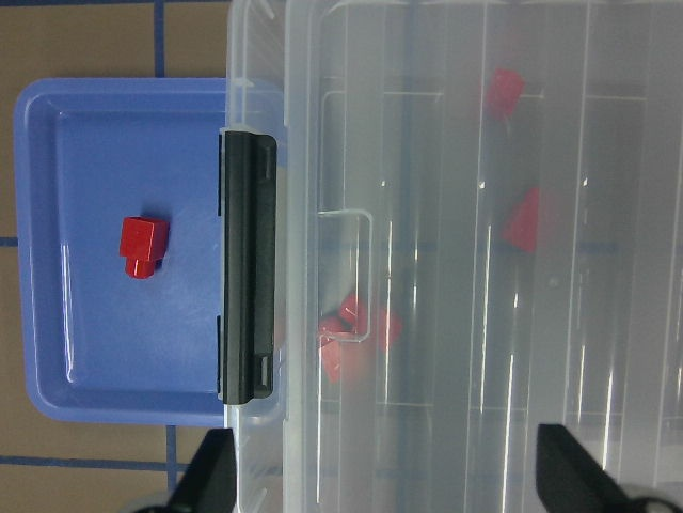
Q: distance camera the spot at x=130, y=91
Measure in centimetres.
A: About 45.5 cm
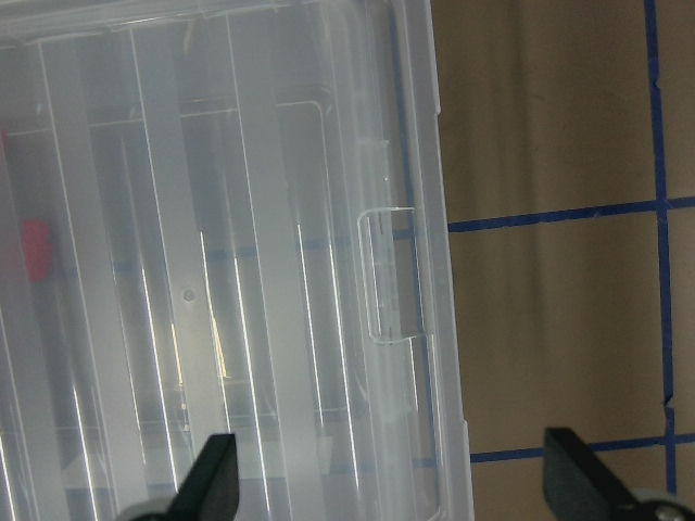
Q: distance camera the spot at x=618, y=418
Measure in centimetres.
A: About 51.8 cm
